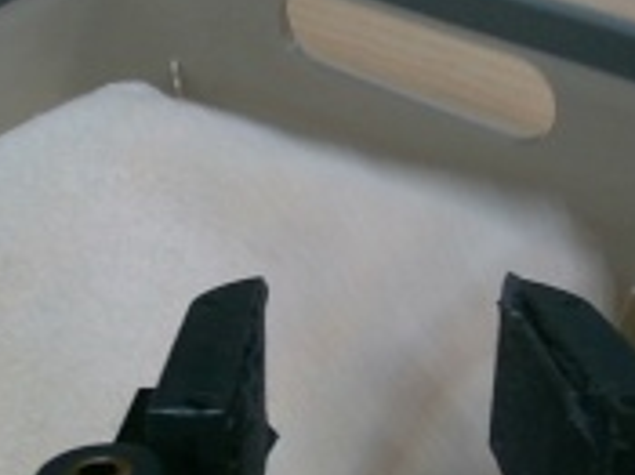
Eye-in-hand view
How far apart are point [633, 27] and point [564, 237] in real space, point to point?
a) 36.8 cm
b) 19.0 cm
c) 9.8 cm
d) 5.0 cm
d

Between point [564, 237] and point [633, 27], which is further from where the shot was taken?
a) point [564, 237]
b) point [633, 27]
a

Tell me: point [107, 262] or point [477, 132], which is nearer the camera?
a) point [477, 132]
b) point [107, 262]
b

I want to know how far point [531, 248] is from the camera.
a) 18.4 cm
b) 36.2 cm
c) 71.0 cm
a

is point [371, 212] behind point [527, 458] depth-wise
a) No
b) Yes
b

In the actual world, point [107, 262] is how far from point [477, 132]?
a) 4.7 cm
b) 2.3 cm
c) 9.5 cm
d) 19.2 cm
c

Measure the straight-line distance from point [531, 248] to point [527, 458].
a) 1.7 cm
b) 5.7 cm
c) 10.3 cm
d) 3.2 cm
c

